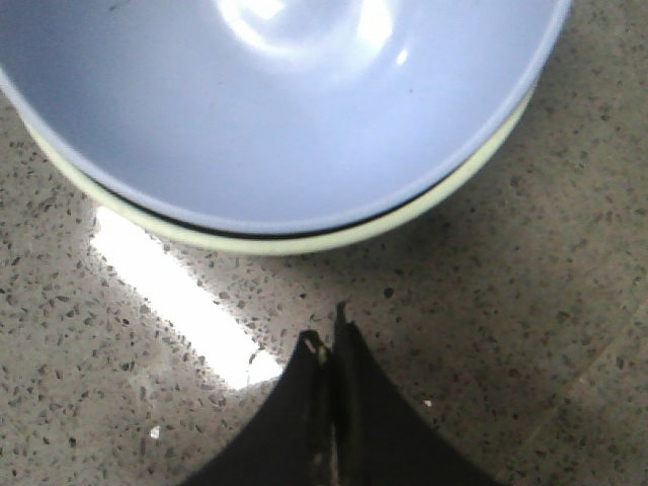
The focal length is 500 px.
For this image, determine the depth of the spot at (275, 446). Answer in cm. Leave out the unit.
7.0
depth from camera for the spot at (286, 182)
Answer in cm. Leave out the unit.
12.8
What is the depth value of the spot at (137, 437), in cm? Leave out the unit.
15.7
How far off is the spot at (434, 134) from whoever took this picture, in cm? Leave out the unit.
12.2
